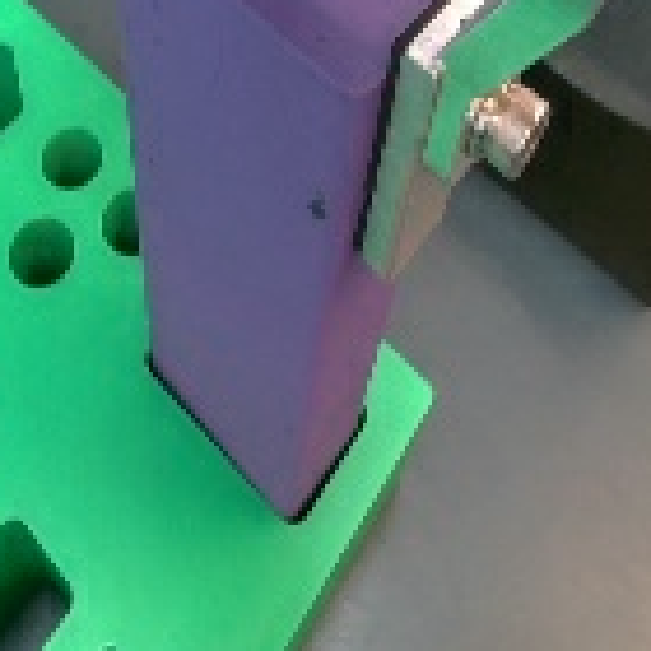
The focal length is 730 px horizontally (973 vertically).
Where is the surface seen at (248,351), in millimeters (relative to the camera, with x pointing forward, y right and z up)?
(162, -17, -4)

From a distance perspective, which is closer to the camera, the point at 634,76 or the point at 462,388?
the point at 462,388

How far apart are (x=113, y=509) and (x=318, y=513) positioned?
54mm

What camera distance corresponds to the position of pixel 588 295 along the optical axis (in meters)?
0.300

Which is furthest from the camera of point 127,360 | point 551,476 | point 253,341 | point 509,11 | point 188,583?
point 551,476

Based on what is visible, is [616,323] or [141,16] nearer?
[141,16]

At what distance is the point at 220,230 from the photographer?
0.143m

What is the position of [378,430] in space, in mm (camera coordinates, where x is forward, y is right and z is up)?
(211, 14, -22)

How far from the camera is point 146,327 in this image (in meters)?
0.199

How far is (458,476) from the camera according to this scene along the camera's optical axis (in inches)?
10.27

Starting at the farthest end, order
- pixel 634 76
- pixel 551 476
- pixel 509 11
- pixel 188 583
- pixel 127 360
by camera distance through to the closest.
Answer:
pixel 634 76 > pixel 551 476 > pixel 127 360 > pixel 188 583 > pixel 509 11

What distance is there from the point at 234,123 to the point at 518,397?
0.182m

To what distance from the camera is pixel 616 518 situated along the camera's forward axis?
0.263m

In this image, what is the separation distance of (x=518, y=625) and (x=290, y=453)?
0.354 ft

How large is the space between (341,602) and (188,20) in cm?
16.1

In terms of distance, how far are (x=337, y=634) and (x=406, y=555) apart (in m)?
0.031

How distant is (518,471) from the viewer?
0.265 metres

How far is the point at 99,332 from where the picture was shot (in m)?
0.206

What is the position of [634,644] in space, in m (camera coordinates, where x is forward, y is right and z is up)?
(0.247, 0.095, -0.074)

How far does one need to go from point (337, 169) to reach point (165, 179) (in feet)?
0.172

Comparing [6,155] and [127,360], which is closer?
[127,360]

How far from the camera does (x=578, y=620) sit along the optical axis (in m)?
0.247

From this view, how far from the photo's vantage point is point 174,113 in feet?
0.436
